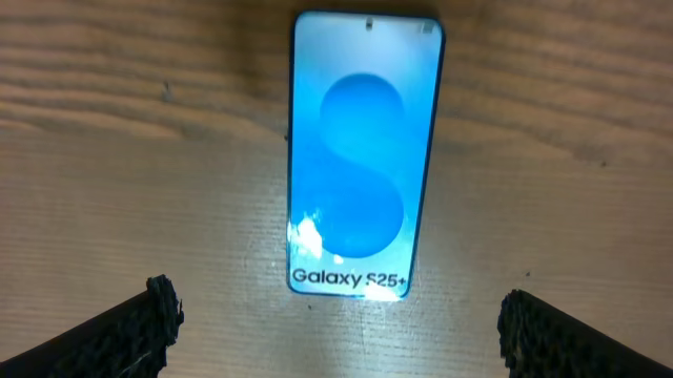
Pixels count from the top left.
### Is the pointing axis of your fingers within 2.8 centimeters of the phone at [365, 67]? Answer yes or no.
no

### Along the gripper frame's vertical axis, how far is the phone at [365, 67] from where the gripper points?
up 5.2 centimeters

